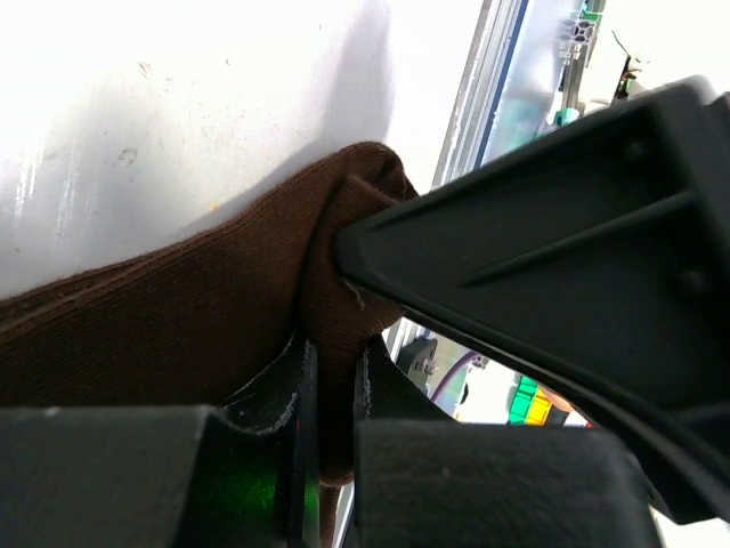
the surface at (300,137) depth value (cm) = 11.9
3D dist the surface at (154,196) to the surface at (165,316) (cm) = 2.4
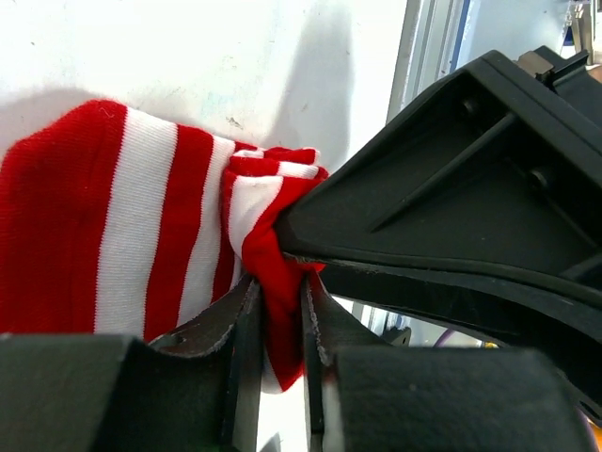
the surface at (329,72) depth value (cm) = 16.6
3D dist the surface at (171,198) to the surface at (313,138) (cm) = 8.1
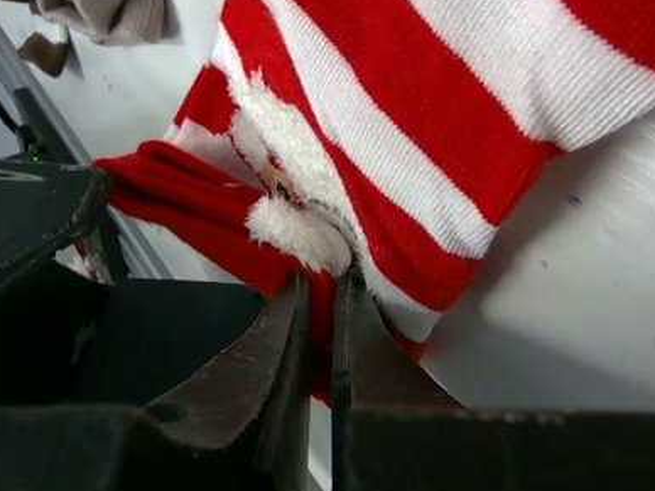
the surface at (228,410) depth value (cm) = 7.4
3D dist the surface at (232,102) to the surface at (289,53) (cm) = 3.2
